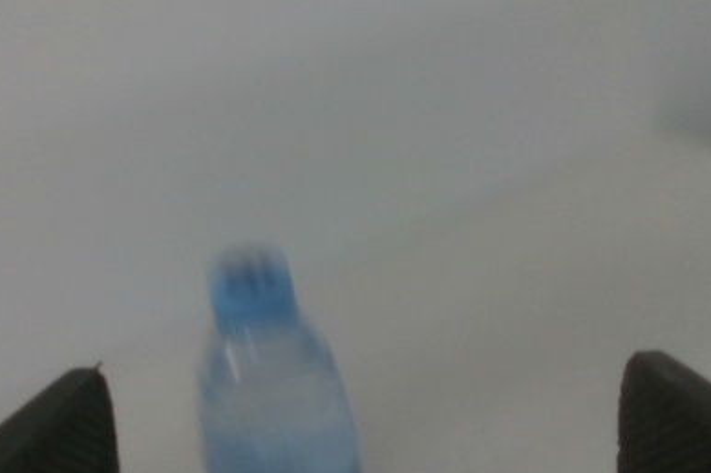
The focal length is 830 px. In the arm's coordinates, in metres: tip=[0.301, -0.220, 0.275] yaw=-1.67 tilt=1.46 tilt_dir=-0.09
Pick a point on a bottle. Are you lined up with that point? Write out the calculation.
Bottle: at (278, 441)
Going straight down, the gripper lands: below the picture
Gap right in the picture ≈ -0.039 m
Gap up in the picture ≈ 0.154 m
Picture right, in the arm's axes = (cos(yaw), sin(yaw)) = (cos(-1.67), sin(-1.67)) = (-0.099, -0.995)
Picture up, in the arm's axes = (-sin(yaw), cos(yaw)) = (0.995, -0.099)
Move = gap right * picture right + gap up * picture up = -0.039 * (-0.099, -0.995) + 0.154 * (0.995, -0.099) = (0.157, 0.024) m
Goal = tip + move = (0.301, -0.220) + (0.157, 0.024) = (0.458, -0.196) m
Length of the move = sqrt(0.157^2 + 0.024^2) = 0.159 m
Lined up (within 0.02 m)? 0.159 >= 0.02, so no
